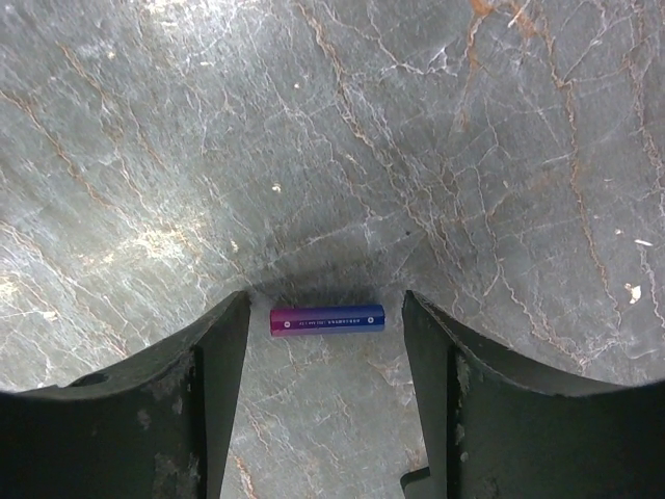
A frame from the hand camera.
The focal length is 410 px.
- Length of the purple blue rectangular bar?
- I'd say 4.2 cm.
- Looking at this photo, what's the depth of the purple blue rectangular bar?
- Around 15.0 cm.
